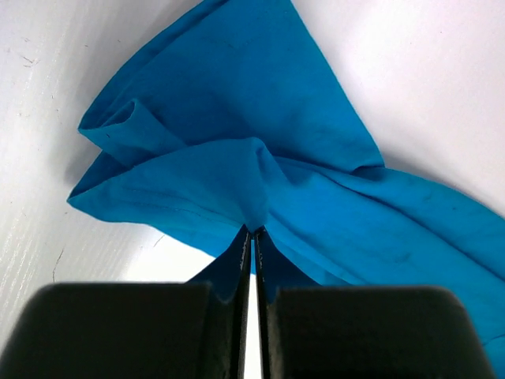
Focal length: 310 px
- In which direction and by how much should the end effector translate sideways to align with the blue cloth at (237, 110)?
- left by 0.5 cm
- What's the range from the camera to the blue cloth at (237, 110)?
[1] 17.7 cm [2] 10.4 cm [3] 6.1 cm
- 1
